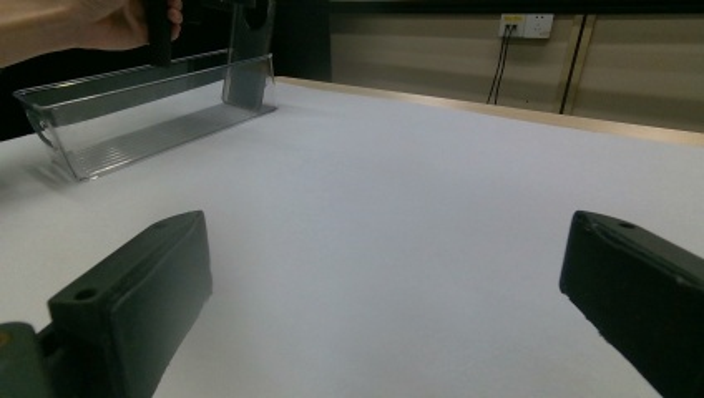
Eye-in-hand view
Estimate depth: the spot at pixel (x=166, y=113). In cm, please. 38.0 cm
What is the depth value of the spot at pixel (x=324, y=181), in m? 0.315 m
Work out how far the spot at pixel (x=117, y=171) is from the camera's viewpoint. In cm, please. 35.8 cm
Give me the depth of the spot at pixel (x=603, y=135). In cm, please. 36.3 cm
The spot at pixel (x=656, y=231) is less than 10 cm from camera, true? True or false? False
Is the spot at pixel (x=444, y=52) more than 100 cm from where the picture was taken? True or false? True
